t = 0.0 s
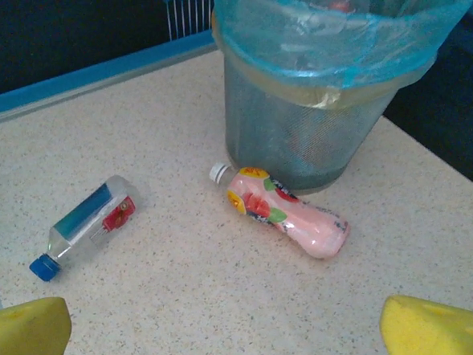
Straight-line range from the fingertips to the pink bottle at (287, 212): 334mm.
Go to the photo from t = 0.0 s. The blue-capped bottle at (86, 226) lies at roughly 398mm from the camera.
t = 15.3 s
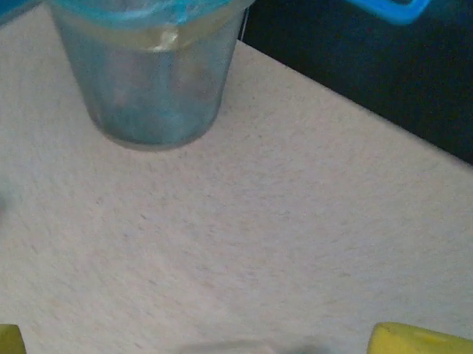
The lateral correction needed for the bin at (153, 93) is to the left.
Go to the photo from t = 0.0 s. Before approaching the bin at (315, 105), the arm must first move 98mm right and 12mm up.
